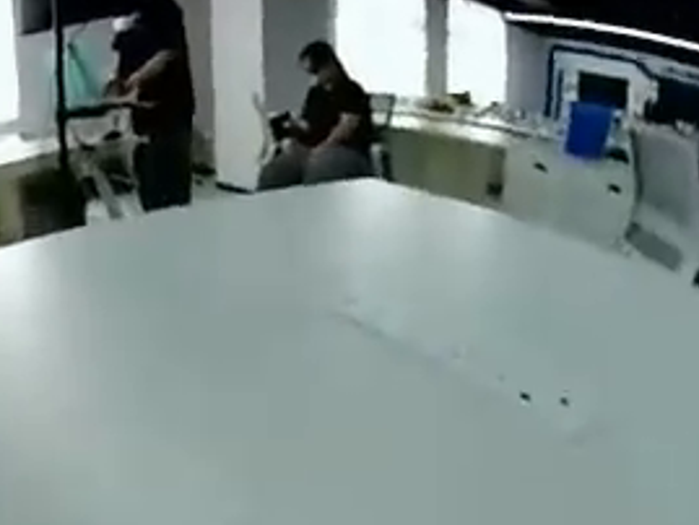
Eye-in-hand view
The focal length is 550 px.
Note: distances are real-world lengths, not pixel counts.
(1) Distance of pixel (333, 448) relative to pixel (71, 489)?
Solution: ~15.9 cm
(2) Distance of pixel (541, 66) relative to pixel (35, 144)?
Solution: ~584.7 cm
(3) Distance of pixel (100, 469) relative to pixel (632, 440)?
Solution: ~36.9 cm
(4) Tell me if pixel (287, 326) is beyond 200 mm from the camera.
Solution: Yes.
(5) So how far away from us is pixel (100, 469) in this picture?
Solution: Approximately 27.8 cm.
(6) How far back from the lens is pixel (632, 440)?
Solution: Close to 35.5 cm.
